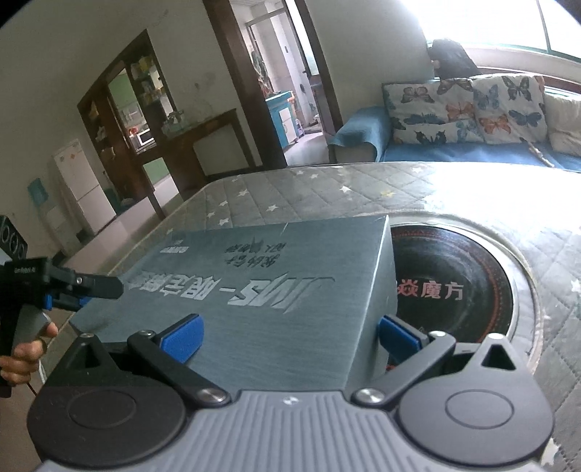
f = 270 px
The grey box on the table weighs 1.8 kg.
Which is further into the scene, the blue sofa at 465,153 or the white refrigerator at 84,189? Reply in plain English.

Of the blue sofa at 465,153 and the white refrigerator at 84,189, the one farther from the camera is the white refrigerator.

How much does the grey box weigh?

The grey box weighs 1.8 kg.

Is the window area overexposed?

Yes, the window at the top right is washed out by bright daylight.

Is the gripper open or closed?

The gripper's fingers are spread apart around a box rather than fully closed.

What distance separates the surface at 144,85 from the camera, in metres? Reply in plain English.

The z-distance from the camera to the surface at 144,85 is 2.41 m.

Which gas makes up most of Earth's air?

Nitrogen

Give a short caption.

A gripper reaches around a grey box on a table in a living room with a blue sofa.

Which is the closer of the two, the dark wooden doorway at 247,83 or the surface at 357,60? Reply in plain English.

The nearer to the camera, of the dark wooden doorway at 247,83 and the surface at 357,60, is the surface at 357,60.

